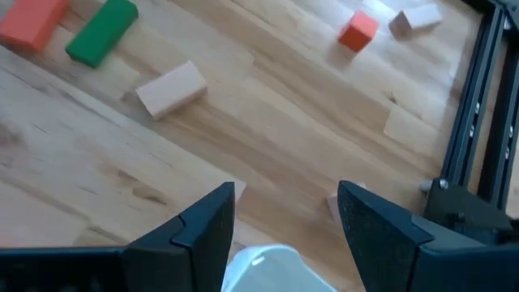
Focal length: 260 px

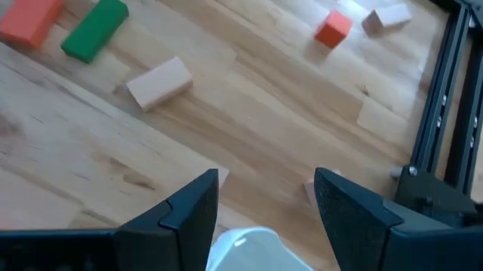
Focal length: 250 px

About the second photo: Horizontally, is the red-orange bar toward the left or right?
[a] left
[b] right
a

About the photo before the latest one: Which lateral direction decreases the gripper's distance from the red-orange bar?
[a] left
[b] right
a

